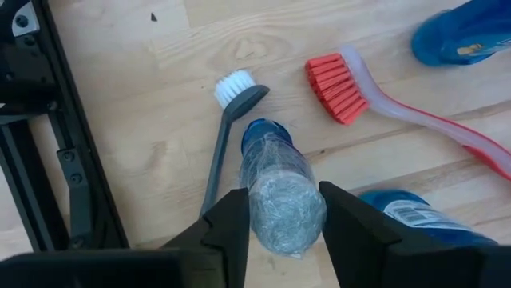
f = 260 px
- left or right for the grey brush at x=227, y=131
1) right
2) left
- 2)
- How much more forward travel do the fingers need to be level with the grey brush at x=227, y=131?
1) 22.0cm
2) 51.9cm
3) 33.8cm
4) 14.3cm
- 4)
